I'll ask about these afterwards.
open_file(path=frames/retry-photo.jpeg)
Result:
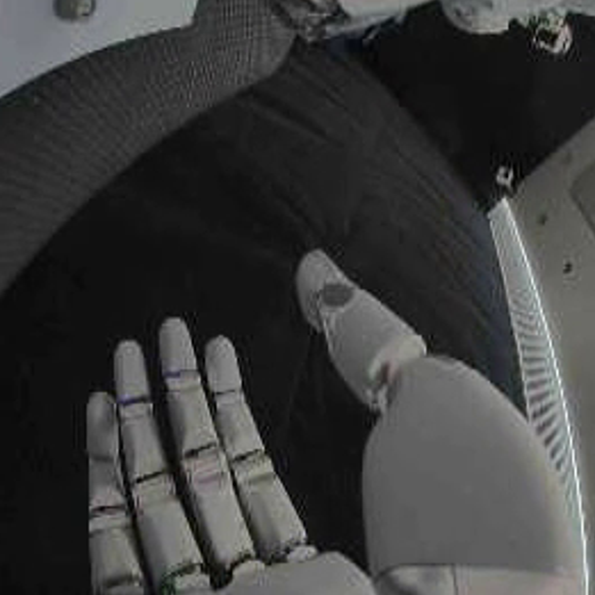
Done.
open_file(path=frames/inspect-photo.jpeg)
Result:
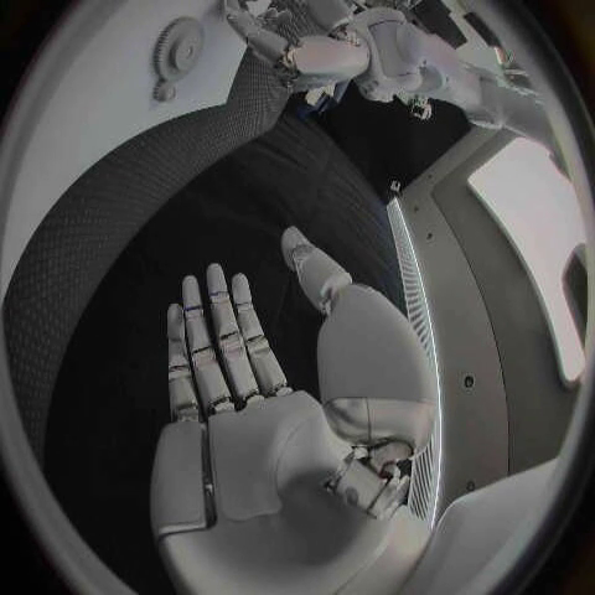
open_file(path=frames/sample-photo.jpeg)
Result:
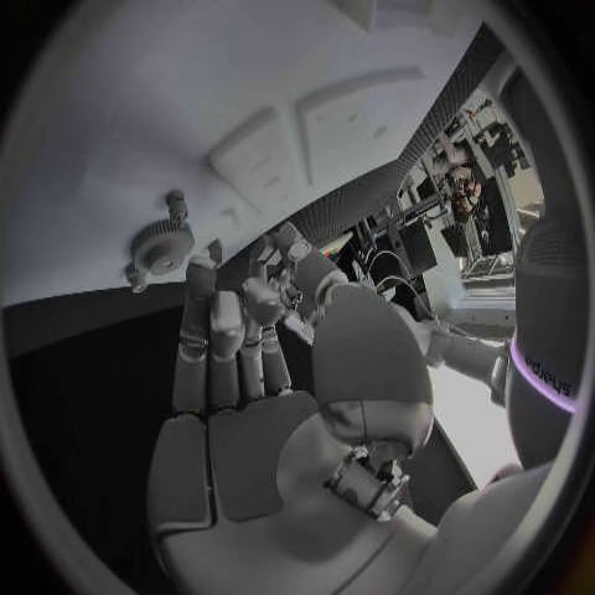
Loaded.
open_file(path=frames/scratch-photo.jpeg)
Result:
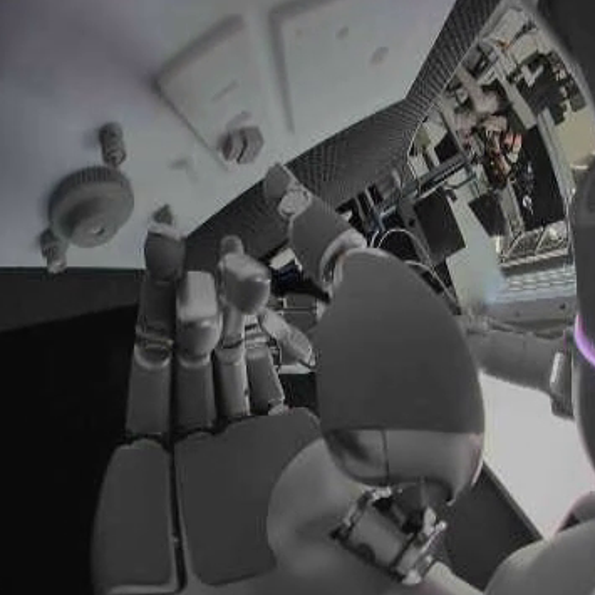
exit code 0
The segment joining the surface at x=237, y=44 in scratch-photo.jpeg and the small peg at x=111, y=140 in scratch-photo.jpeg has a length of 74 mm.
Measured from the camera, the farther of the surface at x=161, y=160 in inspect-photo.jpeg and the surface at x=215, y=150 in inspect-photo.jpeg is the surface at x=215, y=150 in inspect-photo.jpeg.
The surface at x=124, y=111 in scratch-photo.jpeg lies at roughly 78 mm from the camera.
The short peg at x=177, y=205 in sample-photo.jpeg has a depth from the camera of 91 mm.
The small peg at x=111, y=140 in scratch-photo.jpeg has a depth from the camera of 78 mm.
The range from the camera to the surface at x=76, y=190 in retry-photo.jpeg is 244 mm.
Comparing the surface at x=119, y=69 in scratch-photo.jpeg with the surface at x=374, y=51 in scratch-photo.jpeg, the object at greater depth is the surface at x=374, y=51 in scratch-photo.jpeg.
